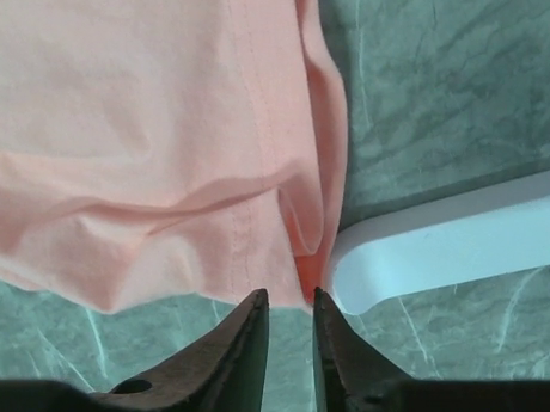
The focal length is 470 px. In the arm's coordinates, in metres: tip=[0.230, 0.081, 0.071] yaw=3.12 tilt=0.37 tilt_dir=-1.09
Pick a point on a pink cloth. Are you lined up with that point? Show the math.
Pink cloth: at (130, 121)
Where the gripper would land: (310, 242)
Gap right in the image ≈ -0.071 m
Gap up in the image ≈ 0.040 m
Image right, in the arm's axes = (cos(yaw), sin(yaw)) = (cos(3.12), sin(3.12)) = (-1.000, 0.022)
Image up, in the arm's axes = (-sin(yaw), cos(yaw)) = (-0.022, -1.000)
Move = gap right · image right + gap up · image up = -0.071 · (-1.000, 0.022) + 0.040 · (-0.022, -1.000) = (0.070, -0.042) m
Target = tip + move = (0.230, 0.081) + (0.070, -0.042) = (0.300, 0.039) m
Length of the move = √(0.070² + (-0.042)²) = 0.082 m
Lined up (within 0.02 m)? 0.082 ≥ 0.02, so no
